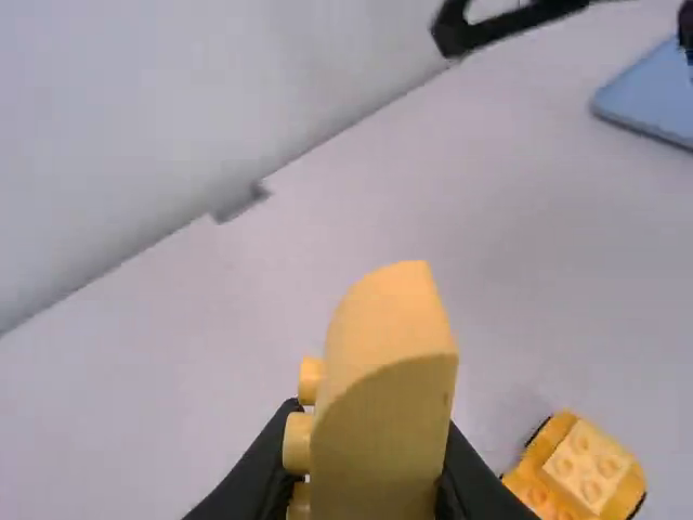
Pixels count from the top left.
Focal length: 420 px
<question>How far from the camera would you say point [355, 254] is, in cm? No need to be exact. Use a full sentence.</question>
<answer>Point [355, 254] has a depth from the camera of 39 cm.</answer>
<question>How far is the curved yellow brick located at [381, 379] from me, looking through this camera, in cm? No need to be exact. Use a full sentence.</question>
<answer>The camera sees the curved yellow brick located at [381, 379] at a depth of 6 cm.</answer>
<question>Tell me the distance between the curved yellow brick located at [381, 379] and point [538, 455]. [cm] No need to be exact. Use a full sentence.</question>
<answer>The curved yellow brick located at [381, 379] and point [538, 455] are 23 cm apart.</answer>
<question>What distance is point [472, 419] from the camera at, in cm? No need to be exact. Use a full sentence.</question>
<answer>The z-distance from the camera to point [472, 419] is 29 cm.</answer>
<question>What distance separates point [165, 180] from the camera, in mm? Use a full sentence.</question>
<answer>From the lens, point [165, 180] is about 433 mm away.</answer>
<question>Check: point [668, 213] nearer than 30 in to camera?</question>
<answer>yes</answer>
